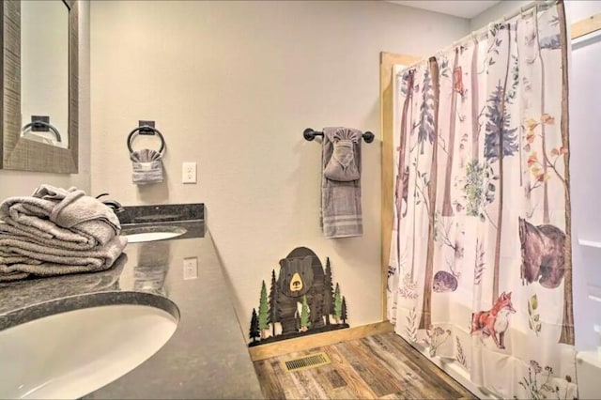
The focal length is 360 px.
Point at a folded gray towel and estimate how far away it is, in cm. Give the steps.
Location: (341, 183)
Edges: (341, 127), (341, 237)
Apparent span = 237 − 127 = 110 px
Actual span ≈ 61.6 cm
Depth = focal length × actual span / apparent span = 360 × 61.6 / 110 = 201.6 cm
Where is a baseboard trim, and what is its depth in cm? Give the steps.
Location: (317, 340)
Edges: (250, 353), (392, 327)
Apparent span = √((392 − 250)² + (353 − 327)²) = 144 px
Actual span ≈ 83.6 cm
Depth = focal length × actual span / apparent span = 360 × 83.6 / 144 = 209.0 cm
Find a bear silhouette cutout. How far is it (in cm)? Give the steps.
Location: (299, 286)
Edges: (296, 331), (303, 247)
Apparent span = √((303 − 296)² + (331 − 247)²) = 84 px
Actual span ≈ 48.7 cm
Depth = focal length × actual span / apparent span = 360 × 48.7 / 84 = 208.7 cm
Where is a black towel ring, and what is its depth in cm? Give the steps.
Location: (146, 131)
Edges: (129, 135), (164, 139)
Apparent span = √((164 − 129)² + (139 − 135)²) = 35 px
Actual span ≈ 17.6 cm
Depth = focal length × actual span / apparent span = 360 × 17.6 / 35 = 181.0 cm
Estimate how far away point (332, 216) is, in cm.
199.3
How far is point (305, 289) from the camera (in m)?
2.060
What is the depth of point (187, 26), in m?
1.814
